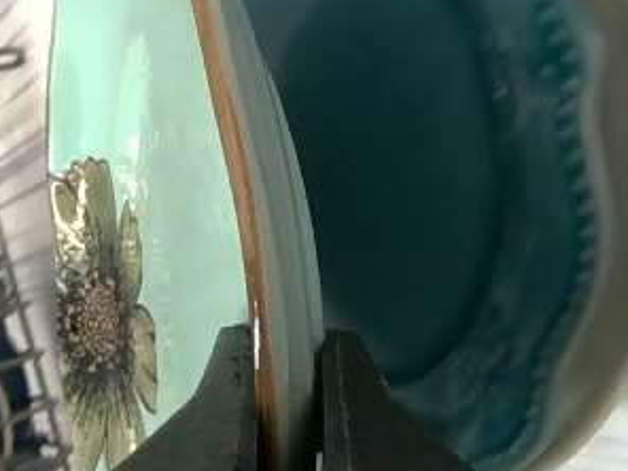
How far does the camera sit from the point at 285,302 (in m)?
0.12

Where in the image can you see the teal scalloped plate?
(459, 132)

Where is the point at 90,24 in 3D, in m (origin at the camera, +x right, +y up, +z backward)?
(-0.060, 0.057, -0.223)

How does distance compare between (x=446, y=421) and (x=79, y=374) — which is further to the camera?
(x=79, y=374)

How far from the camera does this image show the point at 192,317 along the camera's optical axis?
0.22 m

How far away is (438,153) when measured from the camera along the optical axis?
192mm

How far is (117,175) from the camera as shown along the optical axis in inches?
9.50

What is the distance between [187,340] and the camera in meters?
0.22

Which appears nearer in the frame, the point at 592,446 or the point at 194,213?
the point at 194,213

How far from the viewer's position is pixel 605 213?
0.15 metres

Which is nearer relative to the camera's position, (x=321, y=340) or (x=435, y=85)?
(x=321, y=340)

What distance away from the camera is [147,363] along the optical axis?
0.24m

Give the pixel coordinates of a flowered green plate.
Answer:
(141, 132)

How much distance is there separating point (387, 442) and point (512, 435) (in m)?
0.09

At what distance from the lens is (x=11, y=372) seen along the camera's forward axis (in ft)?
1.55

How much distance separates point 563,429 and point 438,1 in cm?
9.3

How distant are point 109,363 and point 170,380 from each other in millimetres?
34

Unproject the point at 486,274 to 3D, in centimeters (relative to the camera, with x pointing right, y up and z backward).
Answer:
(3.8, -0.9, -18.4)

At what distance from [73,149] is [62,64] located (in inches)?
1.05
